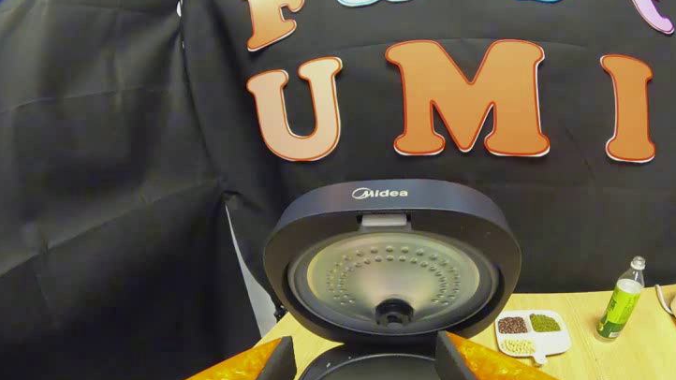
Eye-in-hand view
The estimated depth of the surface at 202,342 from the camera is 0.874 m.
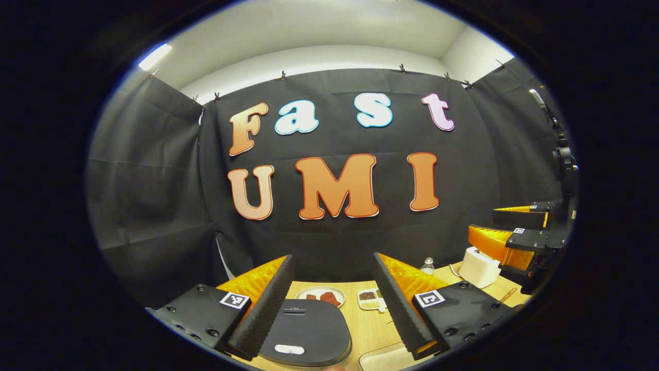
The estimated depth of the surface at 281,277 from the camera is 0.101 m.
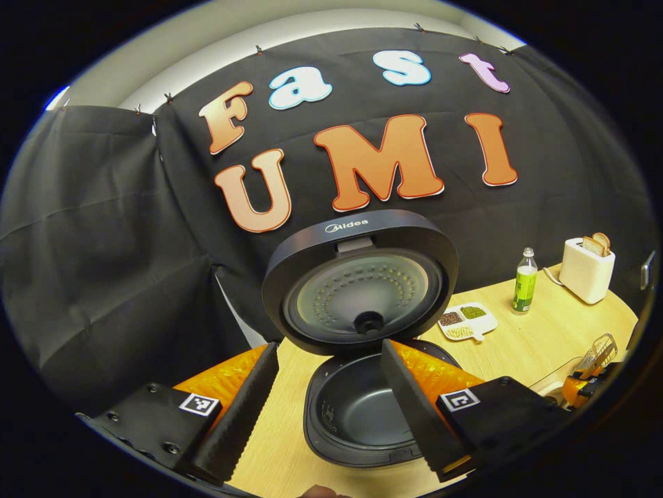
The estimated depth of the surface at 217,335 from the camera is 0.862 m.
